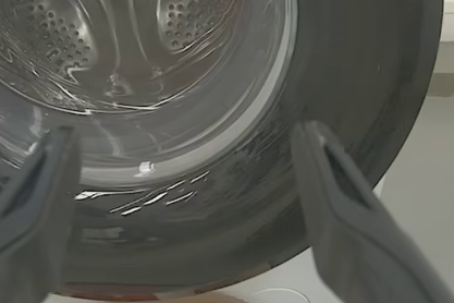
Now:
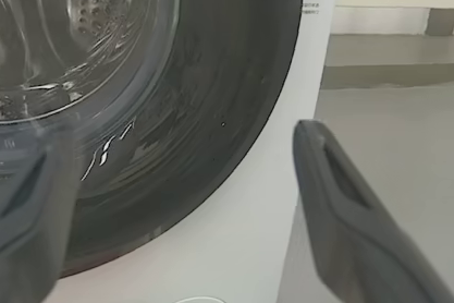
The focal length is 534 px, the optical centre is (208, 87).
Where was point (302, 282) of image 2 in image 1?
hidden
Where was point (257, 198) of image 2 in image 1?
hidden
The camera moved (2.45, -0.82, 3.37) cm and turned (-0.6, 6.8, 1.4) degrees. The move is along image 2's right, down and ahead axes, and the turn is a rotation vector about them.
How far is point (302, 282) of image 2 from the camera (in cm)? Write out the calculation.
Match in image 1: hidden, so can't triangulate
Depth ~ 81.4 cm
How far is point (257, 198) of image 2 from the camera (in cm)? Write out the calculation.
Match in image 1: hidden, so can't triangulate
Depth ~ 55.3 cm
